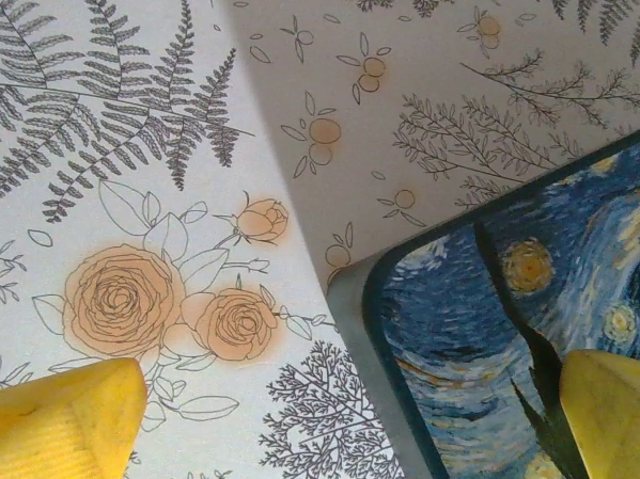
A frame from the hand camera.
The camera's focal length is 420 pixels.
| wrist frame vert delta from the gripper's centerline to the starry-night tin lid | 2.5 centimetres up |
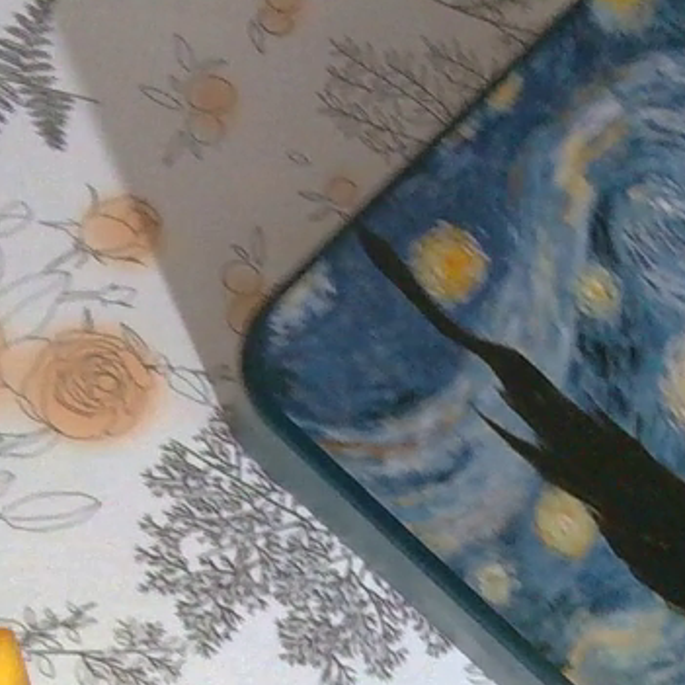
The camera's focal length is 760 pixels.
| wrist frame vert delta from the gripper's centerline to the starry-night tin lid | 1.6 centimetres up |
